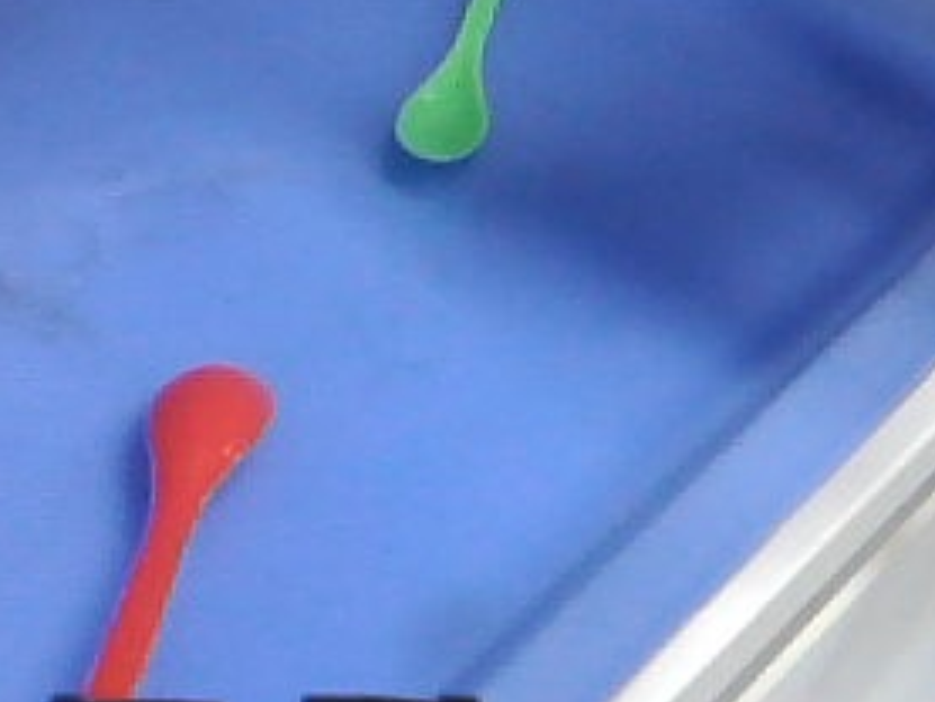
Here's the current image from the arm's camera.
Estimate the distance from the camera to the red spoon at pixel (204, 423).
Approximately 0.265 meters.
